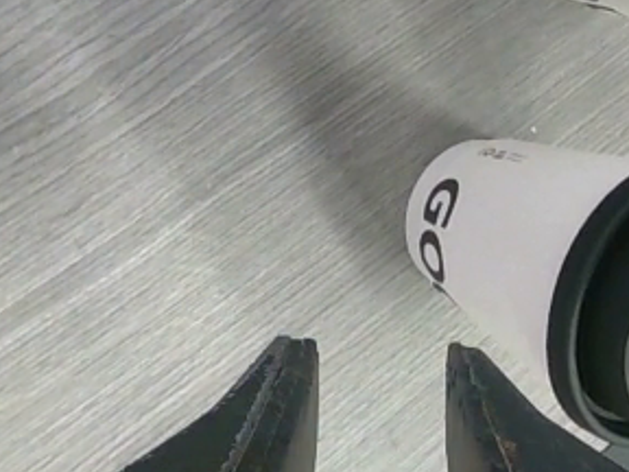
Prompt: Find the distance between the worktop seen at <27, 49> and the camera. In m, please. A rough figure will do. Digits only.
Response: 0.25

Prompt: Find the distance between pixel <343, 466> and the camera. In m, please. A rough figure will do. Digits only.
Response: 0.34

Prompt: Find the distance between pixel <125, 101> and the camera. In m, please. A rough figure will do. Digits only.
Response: 0.27

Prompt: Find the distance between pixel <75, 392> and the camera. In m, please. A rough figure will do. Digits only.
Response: 0.29

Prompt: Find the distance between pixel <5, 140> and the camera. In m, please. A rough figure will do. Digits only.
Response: 0.26

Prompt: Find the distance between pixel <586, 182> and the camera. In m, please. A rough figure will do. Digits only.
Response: 0.24

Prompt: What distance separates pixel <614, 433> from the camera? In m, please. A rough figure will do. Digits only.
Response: 0.24

